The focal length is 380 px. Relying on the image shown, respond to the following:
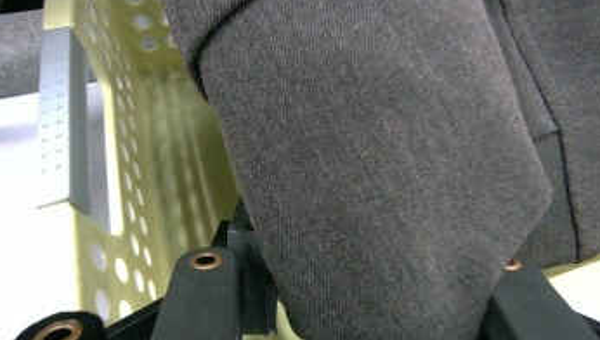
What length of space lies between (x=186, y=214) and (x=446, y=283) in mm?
155

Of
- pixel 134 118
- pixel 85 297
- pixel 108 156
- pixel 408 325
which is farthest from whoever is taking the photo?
pixel 134 118

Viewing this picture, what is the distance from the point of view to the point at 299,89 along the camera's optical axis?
0.211 ft

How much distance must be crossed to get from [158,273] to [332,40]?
0.486 ft

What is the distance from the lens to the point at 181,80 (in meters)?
0.24

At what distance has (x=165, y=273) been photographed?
17.8 centimetres

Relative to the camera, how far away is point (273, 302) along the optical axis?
0.08m

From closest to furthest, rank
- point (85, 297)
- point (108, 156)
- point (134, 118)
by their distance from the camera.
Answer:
point (85, 297) → point (108, 156) → point (134, 118)

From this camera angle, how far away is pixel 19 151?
209mm

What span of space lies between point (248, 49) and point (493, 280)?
2.33 inches

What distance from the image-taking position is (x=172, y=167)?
20.8 centimetres

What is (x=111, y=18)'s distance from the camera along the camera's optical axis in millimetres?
202

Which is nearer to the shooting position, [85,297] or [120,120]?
[85,297]

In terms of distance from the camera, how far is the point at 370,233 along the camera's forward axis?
64 mm

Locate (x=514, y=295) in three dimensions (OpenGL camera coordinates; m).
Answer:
(0.036, -0.021, -0.064)

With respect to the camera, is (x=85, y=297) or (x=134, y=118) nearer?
(x=85, y=297)

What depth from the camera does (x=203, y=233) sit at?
18.9 centimetres

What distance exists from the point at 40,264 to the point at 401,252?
0.18 meters

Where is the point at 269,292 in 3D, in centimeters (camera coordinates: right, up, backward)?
(-0.7, -2.7, -8.2)

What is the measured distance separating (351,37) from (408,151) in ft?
0.07

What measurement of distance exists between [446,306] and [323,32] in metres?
0.05

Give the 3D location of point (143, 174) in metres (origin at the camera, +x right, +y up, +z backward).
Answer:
(-0.081, -0.002, -0.194)

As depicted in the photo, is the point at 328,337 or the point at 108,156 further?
the point at 108,156
